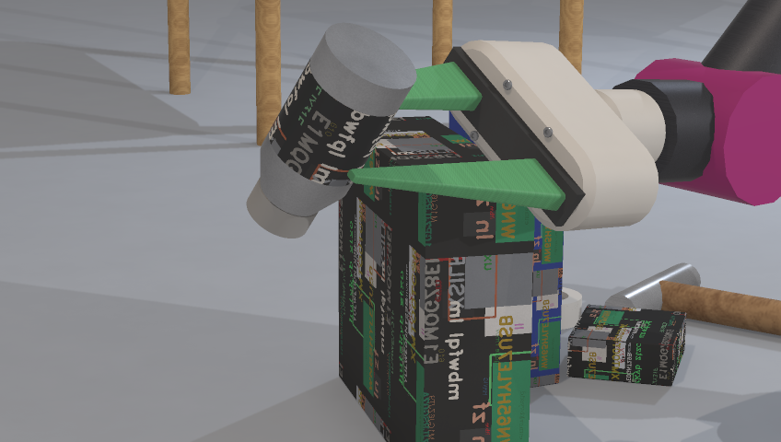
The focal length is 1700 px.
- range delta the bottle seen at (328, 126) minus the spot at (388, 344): -29.3 centimeters
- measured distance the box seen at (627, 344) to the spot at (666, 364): 2.8 centimeters
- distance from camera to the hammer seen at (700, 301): 124.8 centimeters
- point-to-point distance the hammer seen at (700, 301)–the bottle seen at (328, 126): 60.6 centimeters
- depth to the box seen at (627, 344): 112.0 centimeters
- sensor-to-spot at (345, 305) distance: 110.2 centimeters
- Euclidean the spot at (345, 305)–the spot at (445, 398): 18.5 centimeters
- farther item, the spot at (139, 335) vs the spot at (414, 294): the spot at (139, 335)
